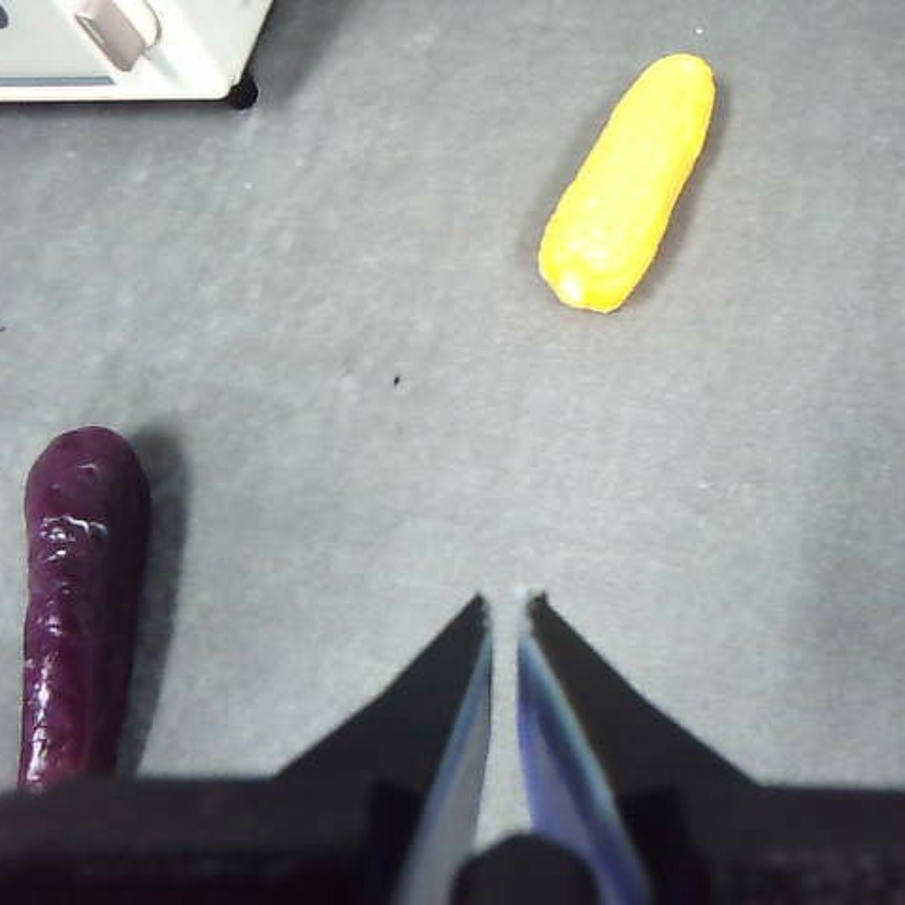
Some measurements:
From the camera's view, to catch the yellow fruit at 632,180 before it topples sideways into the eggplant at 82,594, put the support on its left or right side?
left
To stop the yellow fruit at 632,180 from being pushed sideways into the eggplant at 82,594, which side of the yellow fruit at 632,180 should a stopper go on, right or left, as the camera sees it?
left
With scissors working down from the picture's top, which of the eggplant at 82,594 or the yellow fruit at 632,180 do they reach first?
the yellow fruit
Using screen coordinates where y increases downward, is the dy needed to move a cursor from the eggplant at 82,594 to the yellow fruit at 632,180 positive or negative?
negative
